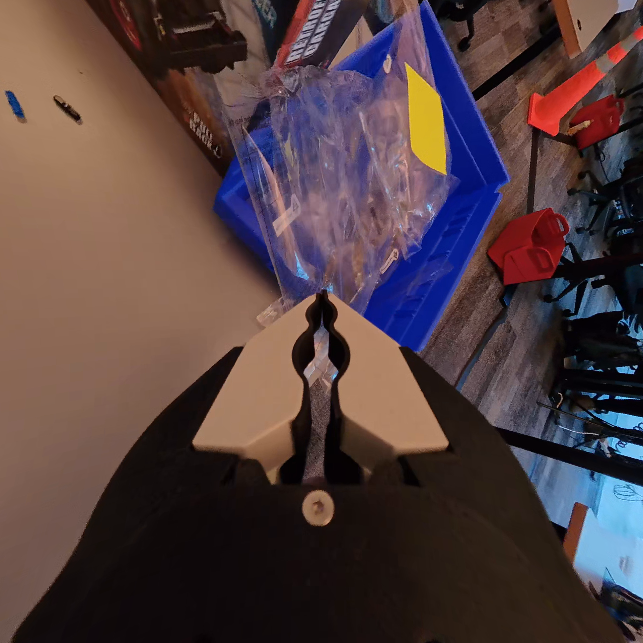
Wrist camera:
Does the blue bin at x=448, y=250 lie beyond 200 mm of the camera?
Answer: Yes
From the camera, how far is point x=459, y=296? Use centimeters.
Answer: Point x=459, y=296 sits about 165.2 cm away.
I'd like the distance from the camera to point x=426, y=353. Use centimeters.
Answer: I'd estimate 147.8 cm.
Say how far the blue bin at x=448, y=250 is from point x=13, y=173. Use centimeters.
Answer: Estimated: 38.5 cm.
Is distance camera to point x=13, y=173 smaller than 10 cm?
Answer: No
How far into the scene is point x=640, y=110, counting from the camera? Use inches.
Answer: I'd estimate 143.6 in.
